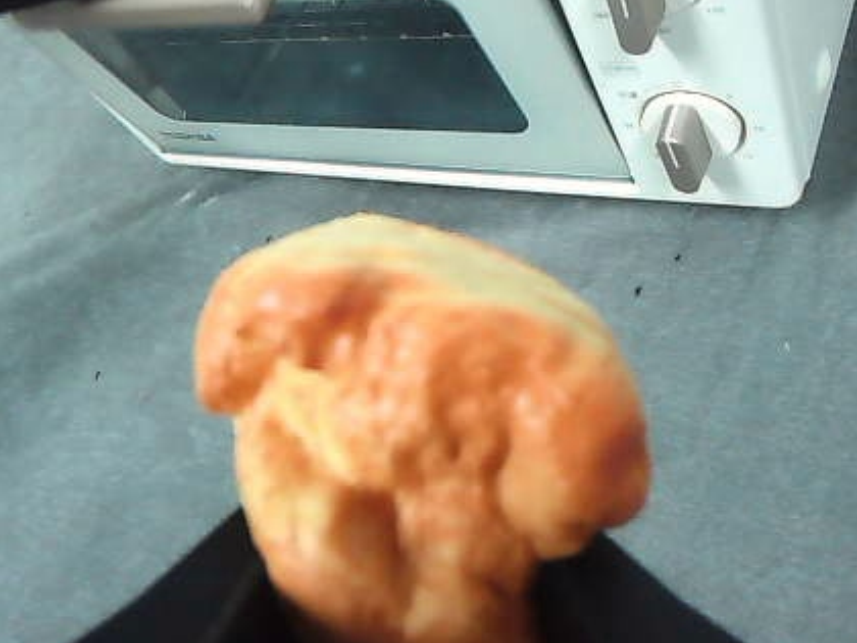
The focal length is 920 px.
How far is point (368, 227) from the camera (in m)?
0.106
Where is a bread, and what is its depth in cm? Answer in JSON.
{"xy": [439, 427], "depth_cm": 8.4}
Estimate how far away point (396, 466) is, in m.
0.083
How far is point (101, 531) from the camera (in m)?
0.460
